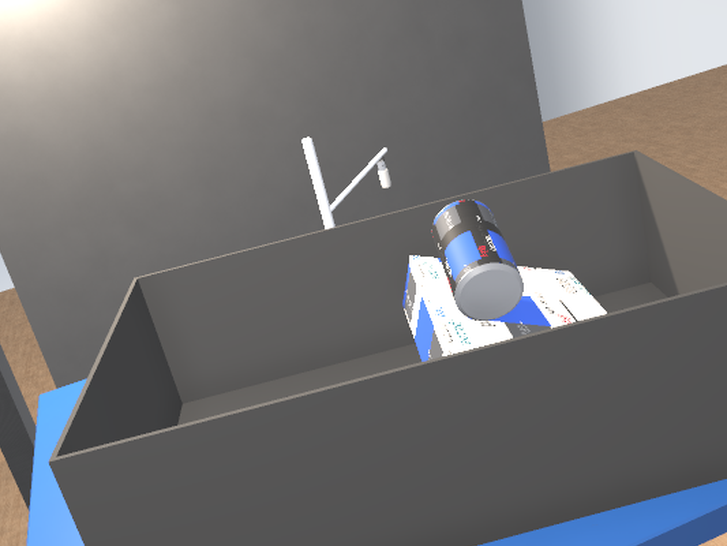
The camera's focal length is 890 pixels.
From the viewpoint of this photo, the can @ 476,261 is eighty-one centimetres away.
Measured in 3D, the distance from the surface at 265,534 to the can @ 476,261 is thirty centimetres.
Out of the surface at 265,534 and the surface at 242,230, the one further from the camera is the surface at 242,230.
